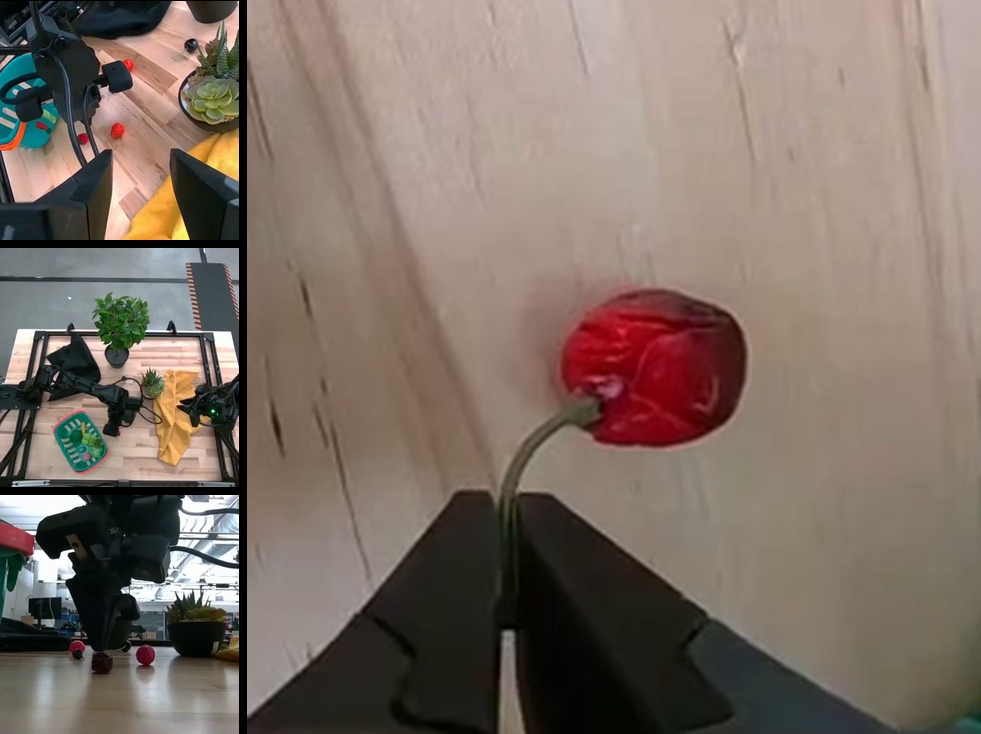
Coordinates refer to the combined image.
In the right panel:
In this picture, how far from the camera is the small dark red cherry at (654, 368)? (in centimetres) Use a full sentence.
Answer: The small dark red cherry at (654, 368) lies at roughly 12 cm from the camera.
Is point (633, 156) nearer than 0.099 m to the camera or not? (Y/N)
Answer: N.
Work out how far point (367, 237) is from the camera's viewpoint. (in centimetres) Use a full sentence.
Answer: Relative to the camera, point (367, 237) sits at a depth of 11 cm.
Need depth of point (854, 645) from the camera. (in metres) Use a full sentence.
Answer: From the lens, point (854, 645) is about 0.17 m away.
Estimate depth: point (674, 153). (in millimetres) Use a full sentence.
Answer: Point (674, 153) appears at a camera distance of 133 mm.
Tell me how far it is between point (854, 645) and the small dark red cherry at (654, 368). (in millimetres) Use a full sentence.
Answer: Point (854, 645) and the small dark red cherry at (654, 368) sit about 78 mm from each other.
